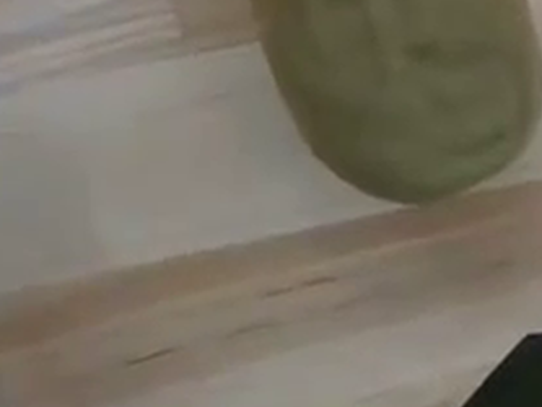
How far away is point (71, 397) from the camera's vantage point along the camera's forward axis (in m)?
0.221

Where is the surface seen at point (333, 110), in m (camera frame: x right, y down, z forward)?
(0.011, -0.016, 0.144)

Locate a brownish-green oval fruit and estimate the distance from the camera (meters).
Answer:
(390, 1), 0.135 meters

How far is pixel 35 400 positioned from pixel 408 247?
9.8 cm

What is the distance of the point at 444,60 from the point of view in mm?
137

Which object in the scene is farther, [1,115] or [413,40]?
[1,115]

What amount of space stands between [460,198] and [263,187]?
1.76 inches

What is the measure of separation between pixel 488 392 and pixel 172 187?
4.95 inches

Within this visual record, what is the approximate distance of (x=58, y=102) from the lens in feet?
0.641

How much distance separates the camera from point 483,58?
137mm

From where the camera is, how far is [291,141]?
0.192m

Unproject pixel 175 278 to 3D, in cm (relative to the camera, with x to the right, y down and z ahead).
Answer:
(-2.1, 1.8, 20.7)

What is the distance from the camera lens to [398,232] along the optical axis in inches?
7.72

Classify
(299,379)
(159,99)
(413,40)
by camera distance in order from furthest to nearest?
(299,379) > (159,99) > (413,40)

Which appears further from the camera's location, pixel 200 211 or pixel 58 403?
pixel 58 403

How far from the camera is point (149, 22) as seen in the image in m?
0.187

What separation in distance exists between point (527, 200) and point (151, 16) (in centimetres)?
9.1

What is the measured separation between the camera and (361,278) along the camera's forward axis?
201 mm
